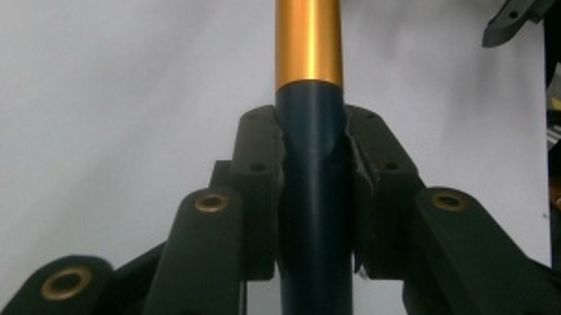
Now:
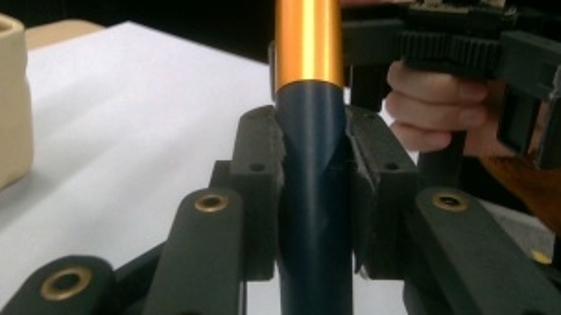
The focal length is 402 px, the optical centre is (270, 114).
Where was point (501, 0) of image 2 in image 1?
out of view
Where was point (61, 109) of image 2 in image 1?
out of view
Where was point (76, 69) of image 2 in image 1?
out of view
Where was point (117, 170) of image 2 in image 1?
out of view
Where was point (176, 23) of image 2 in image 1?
out of view
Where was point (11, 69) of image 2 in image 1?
out of view
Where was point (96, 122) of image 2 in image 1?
out of view
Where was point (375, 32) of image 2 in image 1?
out of view
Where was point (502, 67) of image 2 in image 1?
out of view
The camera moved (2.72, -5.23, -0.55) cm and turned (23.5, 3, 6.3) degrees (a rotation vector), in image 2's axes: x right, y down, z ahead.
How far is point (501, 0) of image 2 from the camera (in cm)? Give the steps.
Match in image 1: out of view, so can't triangulate
Estimated depth ≈ 18.5 cm
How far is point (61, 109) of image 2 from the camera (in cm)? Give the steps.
Match in image 1: out of view, so can't triangulate
Estimated depth ≈ 36.7 cm
